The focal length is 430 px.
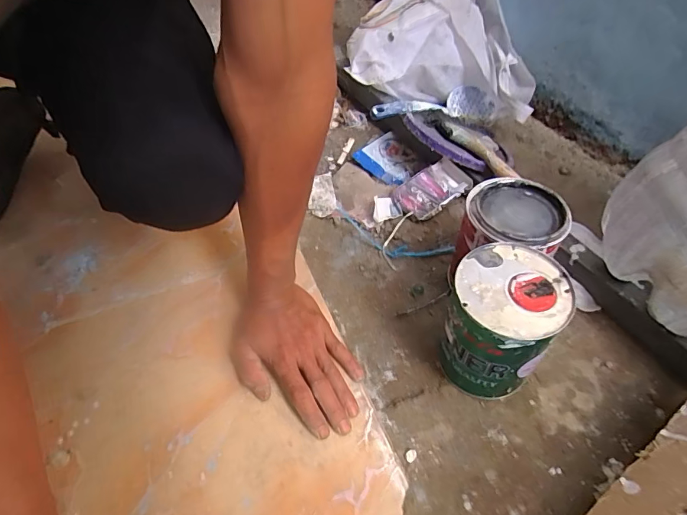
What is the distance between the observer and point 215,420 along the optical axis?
432mm

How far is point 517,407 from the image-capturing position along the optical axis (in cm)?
45.5

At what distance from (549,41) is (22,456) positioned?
836 millimetres

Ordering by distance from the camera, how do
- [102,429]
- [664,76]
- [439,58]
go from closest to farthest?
[102,429] < [664,76] < [439,58]

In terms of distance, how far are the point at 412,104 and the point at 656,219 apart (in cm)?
36.0

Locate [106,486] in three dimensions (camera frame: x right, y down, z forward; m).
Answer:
(-0.218, 0.211, 0.396)

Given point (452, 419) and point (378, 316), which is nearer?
point (452, 419)

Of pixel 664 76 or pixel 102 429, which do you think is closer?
pixel 102 429

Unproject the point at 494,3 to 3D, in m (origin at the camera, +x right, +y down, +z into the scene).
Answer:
(0.254, -0.427, 0.723)

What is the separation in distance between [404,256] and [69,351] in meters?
0.41

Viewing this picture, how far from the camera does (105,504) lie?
38.7 centimetres

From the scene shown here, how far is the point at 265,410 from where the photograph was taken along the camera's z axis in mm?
440

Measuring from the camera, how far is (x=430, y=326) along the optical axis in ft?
1.69

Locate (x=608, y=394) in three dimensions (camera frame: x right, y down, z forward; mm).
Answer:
(294, 152, 477)

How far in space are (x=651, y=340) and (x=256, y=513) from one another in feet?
1.49

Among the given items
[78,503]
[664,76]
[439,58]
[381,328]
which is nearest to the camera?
[78,503]

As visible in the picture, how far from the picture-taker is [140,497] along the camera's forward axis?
1.289 feet

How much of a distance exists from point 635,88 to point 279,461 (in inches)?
27.10

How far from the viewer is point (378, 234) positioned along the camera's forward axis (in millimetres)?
592

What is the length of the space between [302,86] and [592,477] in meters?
0.45

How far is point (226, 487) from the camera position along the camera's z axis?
39.7 cm

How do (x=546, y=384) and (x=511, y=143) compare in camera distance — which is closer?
(x=546, y=384)

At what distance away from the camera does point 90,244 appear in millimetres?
560
